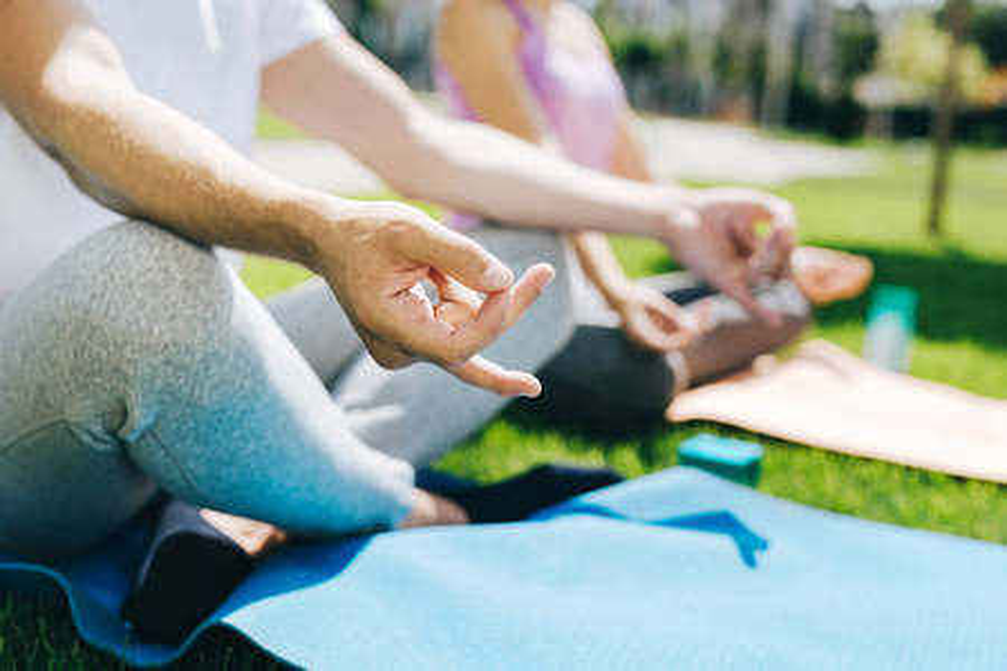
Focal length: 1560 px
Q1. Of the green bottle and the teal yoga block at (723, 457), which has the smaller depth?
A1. teal yoga block

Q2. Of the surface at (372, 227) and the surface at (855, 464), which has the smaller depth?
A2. surface at (372, 227)

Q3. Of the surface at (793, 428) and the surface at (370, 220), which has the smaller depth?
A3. surface at (370, 220)

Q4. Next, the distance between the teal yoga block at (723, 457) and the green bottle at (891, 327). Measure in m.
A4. 1.19

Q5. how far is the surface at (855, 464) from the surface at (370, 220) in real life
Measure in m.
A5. 1.38

